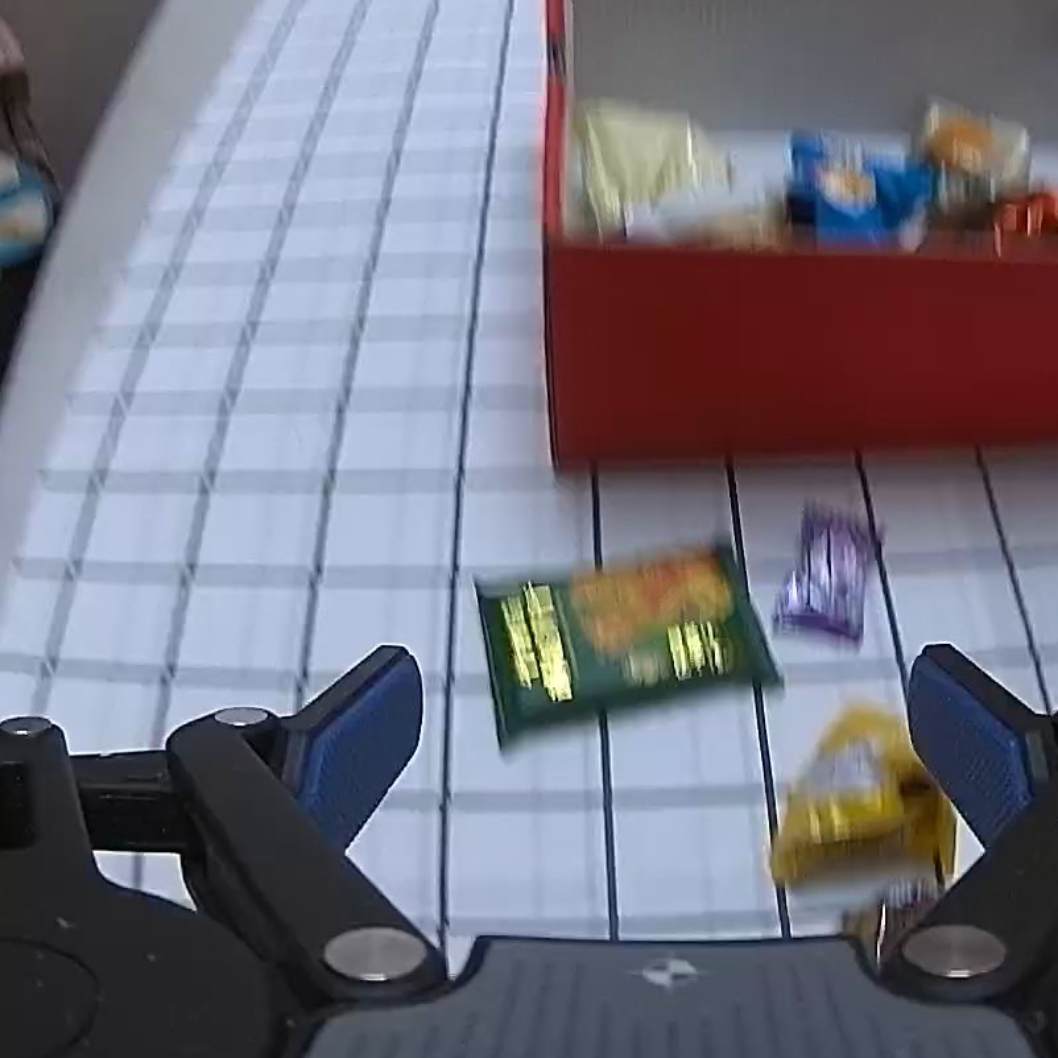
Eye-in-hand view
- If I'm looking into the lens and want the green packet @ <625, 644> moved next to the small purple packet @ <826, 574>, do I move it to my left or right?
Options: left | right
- left
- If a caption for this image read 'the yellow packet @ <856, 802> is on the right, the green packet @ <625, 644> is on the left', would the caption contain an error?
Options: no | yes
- no
